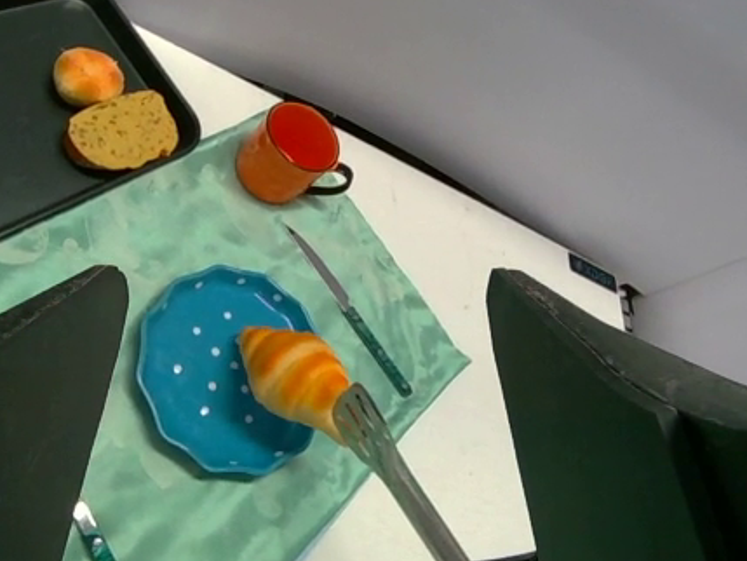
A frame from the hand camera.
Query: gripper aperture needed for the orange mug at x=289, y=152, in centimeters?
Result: Approximately 11.2 cm.
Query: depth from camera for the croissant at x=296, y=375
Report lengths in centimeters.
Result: Around 57.9 cm.
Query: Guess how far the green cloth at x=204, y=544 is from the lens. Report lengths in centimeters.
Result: Depth: 56.5 cm.
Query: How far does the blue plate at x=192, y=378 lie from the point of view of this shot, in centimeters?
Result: The camera is 61.9 cm from the blue plate at x=192, y=378.
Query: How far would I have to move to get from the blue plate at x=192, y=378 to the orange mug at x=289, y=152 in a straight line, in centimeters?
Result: They're about 24.6 cm apart.
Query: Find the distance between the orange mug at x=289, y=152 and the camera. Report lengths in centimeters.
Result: Estimated at 71.1 cm.
